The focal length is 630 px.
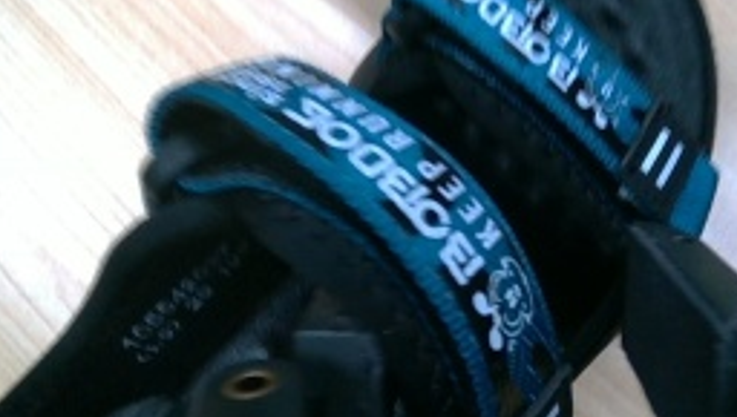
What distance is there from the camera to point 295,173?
0.08 metres

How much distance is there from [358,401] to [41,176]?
12.3 centimetres

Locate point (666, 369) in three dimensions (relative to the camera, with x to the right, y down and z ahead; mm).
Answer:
(40, 22, 78)

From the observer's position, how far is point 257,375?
70mm

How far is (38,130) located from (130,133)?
0.02 metres

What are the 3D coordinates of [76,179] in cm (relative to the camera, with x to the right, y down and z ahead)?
(-7.0, -0.7, 16.4)

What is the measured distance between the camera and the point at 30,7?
170mm

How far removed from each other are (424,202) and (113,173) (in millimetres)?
103

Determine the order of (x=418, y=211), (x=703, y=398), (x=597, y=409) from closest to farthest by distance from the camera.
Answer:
(x=703, y=398)
(x=418, y=211)
(x=597, y=409)

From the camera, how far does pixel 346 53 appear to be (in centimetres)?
16.4

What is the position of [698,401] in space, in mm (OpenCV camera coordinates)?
(39, 23, 69)

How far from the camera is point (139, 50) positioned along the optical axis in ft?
0.55

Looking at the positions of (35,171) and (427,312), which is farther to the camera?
(35,171)

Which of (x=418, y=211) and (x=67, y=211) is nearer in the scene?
(x=418, y=211)

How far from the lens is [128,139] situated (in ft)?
0.54

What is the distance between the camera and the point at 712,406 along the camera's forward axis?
0.216 ft

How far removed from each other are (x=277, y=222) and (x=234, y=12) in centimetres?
10.2

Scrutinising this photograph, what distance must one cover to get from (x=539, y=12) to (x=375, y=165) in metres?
0.04

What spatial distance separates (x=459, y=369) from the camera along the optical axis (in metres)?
0.09

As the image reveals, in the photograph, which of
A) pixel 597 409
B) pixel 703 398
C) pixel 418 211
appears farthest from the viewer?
pixel 597 409

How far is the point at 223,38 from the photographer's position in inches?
6.55

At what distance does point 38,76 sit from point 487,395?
13.6 cm

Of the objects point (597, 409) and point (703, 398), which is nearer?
point (703, 398)
